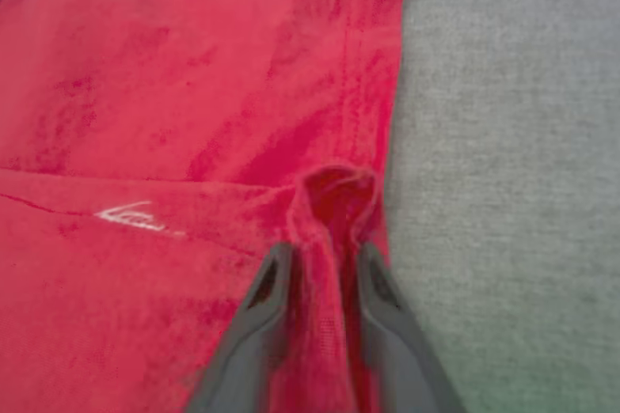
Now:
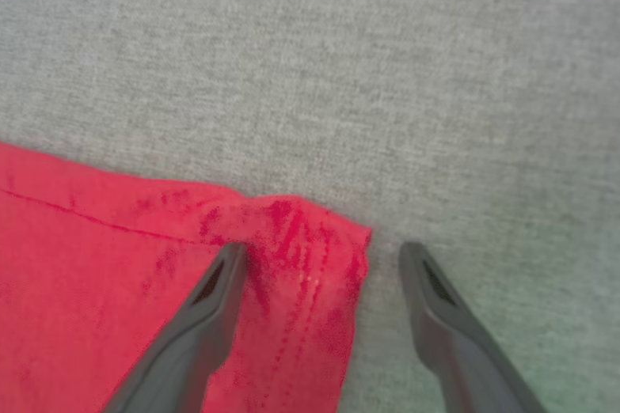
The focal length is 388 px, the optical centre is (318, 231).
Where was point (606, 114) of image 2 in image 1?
[590, 53]
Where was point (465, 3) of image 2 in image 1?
[461, 1]
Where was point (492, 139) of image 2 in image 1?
[502, 78]
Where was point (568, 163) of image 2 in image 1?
[570, 87]
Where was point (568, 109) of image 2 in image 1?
[559, 53]
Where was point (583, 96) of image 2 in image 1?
[568, 44]
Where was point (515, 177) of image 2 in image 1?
[529, 101]
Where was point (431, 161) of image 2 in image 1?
[456, 98]
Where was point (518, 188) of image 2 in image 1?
[533, 108]
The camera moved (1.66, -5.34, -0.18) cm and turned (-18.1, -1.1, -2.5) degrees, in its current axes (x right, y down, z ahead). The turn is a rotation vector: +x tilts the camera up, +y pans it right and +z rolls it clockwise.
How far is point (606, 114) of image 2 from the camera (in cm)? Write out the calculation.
In image 1: (590, 53)
Lens distortion: too large to triangulate
Depth ≈ 9.1 cm
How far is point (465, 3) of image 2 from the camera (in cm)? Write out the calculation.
In image 1: (461, 1)
Lens distortion: small
With the camera's turn undone = (461, 1) rotated by (18.1, 1.1, 2.5) degrees = (531, -205)
Disparity in y = -205 - 3 = -208 px
Pixels from centre = -205 - 231 = -436 px
Depth = (focal length · move down - pixels from centre · move ahead) / disparity = (388 · (-5.34) - (-436) · (-0.18)) / (-208) = (-2071.92 - 78.48) / (-208) = -2150.4 / (-208) = 10.3 cm
